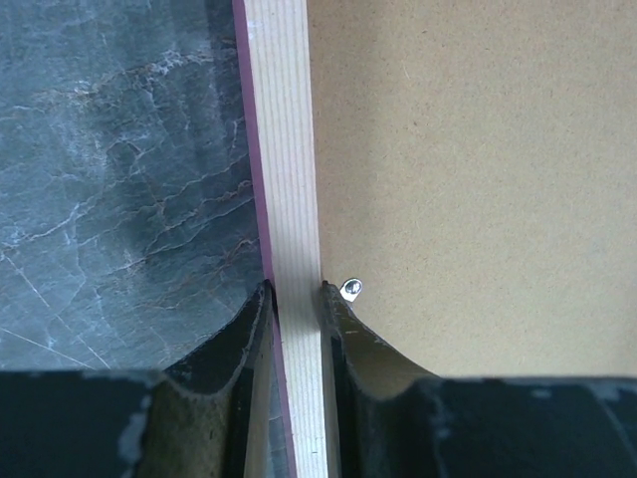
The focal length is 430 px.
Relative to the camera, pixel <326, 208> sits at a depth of 0.15m.
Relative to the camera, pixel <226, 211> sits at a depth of 0.14m.
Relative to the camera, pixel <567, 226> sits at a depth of 0.19m.
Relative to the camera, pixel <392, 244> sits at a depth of 0.17m.
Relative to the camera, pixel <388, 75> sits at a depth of 0.14m.
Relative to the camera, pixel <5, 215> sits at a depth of 0.12m.
